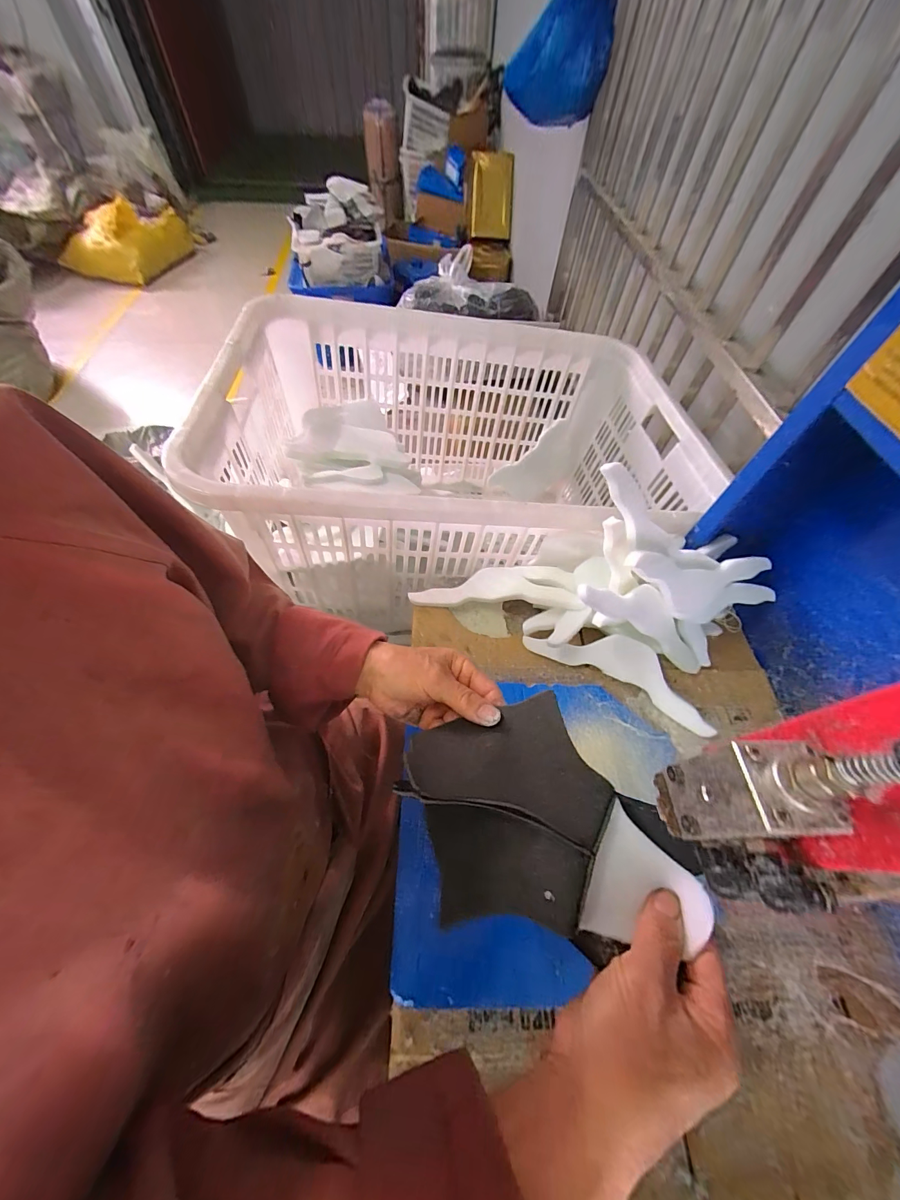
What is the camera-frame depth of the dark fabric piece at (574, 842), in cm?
26.7
